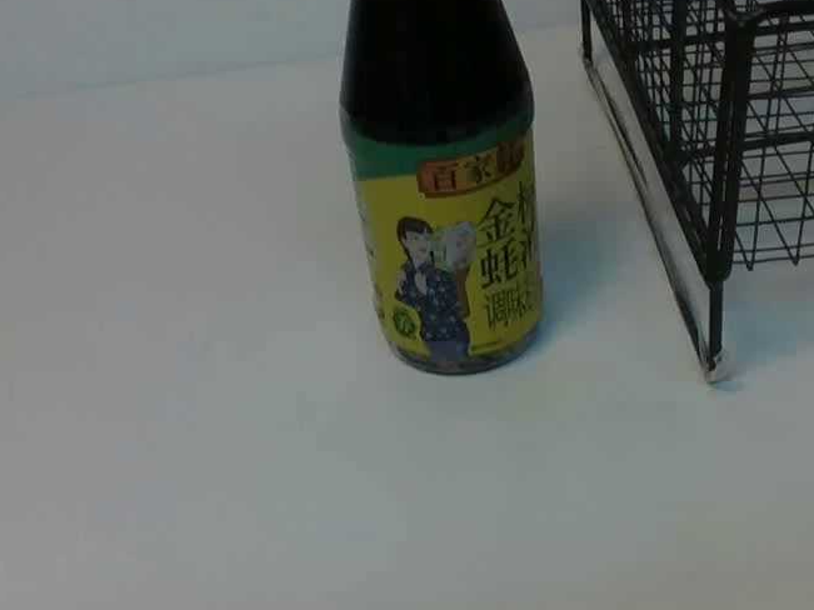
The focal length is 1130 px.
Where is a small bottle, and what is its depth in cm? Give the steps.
Location: (437, 96)
Endpoints: (354, 170), (533, 161)
Span in pixels = √((533 - 354)² + (170 - 161)²) = 179 px
Actual span ≈ 5.4 cm
Depth = focal length · actual span / span in pixels = 1130 · 5.4 / 179 = 34.1 cm
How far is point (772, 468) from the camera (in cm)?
33.5
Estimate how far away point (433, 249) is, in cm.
34.2
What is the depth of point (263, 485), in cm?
34.0
